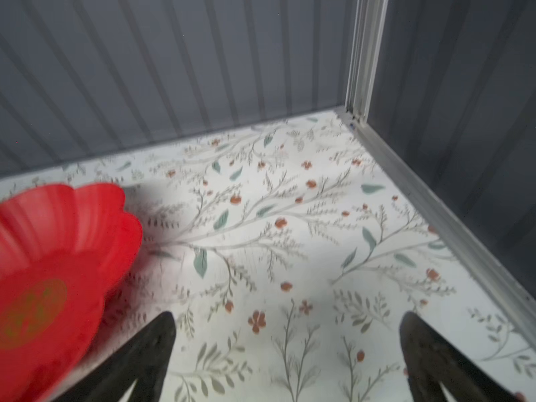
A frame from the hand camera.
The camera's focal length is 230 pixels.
lateral correction for the fruit bowl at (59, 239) ... left
the fruit bowl depth value ... 26.9 cm
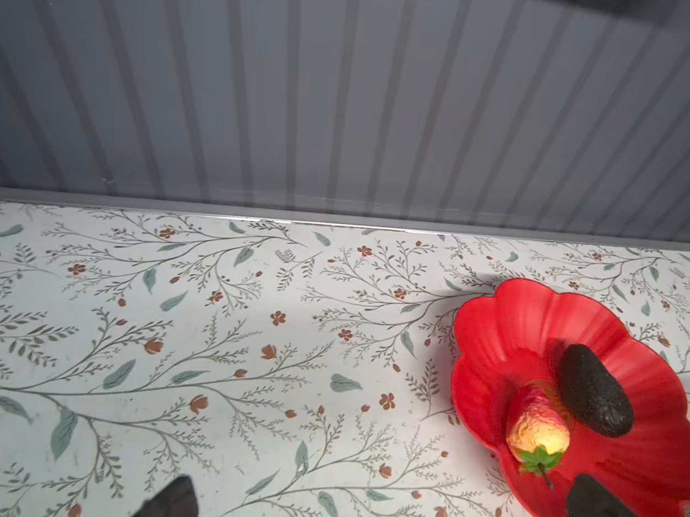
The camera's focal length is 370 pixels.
lateral correction for the fruit bowl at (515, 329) ... right
the fruit bowl depth value ... 43.5 cm
